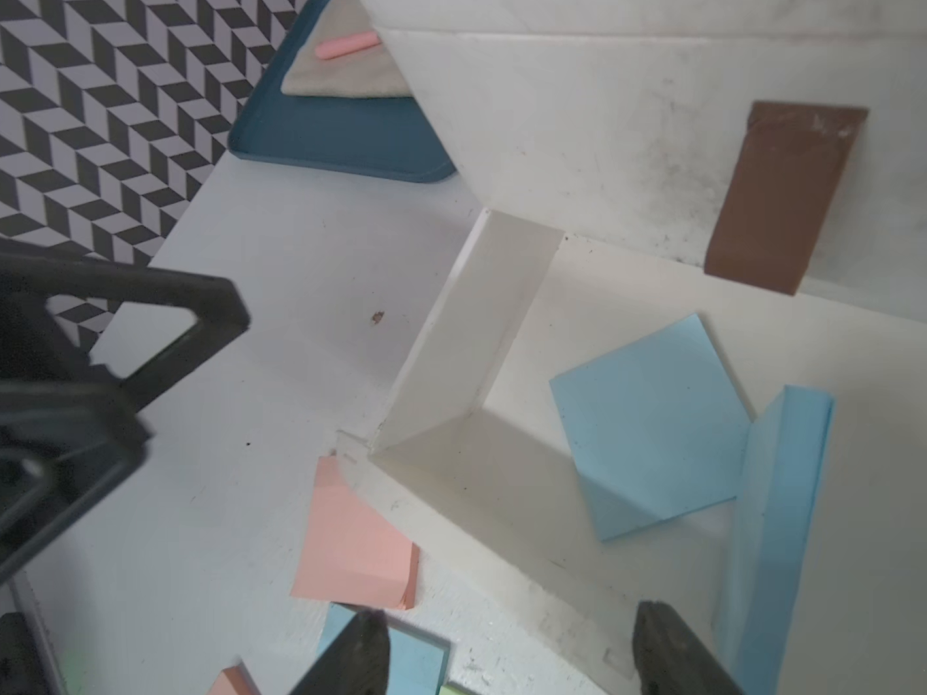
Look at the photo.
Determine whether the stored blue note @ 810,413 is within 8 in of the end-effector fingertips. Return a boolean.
true
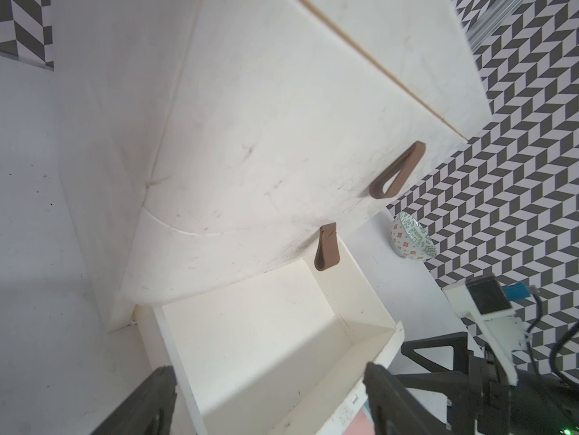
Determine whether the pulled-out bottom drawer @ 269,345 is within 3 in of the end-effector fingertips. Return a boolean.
false
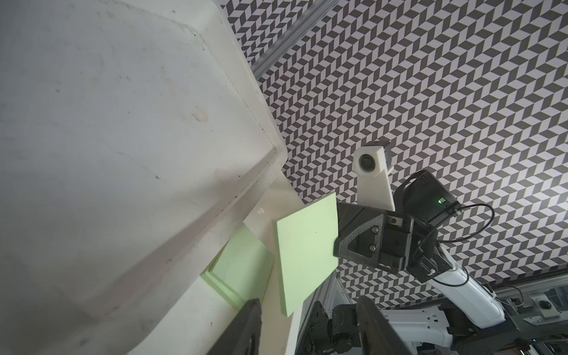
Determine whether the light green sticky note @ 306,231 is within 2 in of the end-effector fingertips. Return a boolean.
false
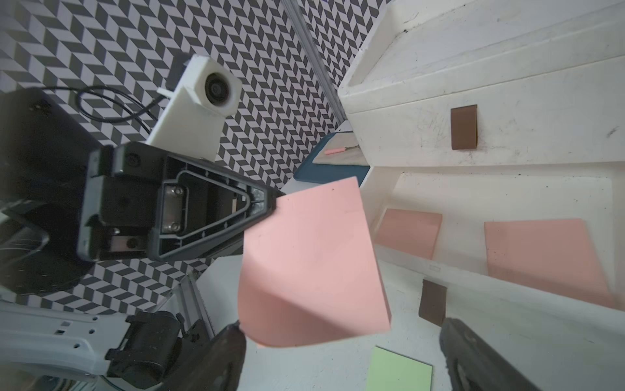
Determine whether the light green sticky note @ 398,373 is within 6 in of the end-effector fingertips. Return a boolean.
false
